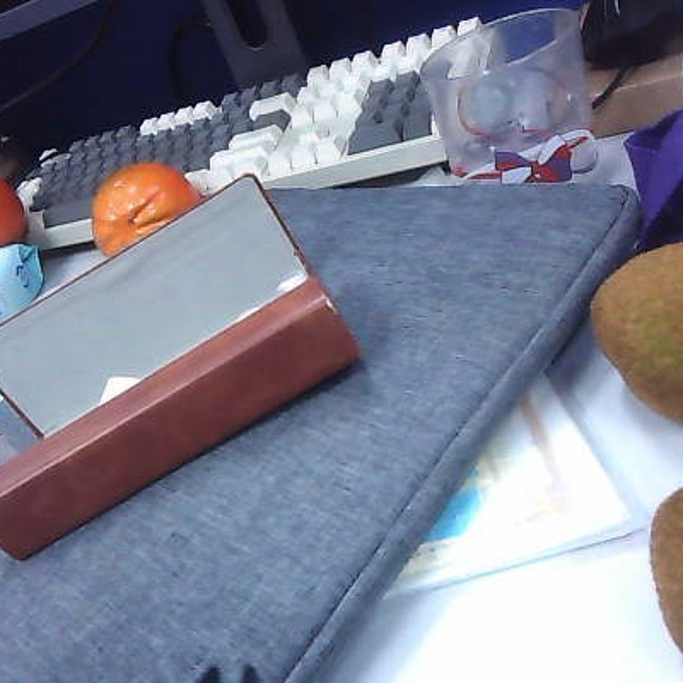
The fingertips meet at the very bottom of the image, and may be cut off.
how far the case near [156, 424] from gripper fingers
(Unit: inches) Distance is 8.1in.
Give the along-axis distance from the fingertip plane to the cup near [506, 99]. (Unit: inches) The cup near [506, 99]: 13.0in.
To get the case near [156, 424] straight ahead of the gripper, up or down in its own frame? Move the gripper down.
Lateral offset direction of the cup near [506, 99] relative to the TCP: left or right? My answer: right.
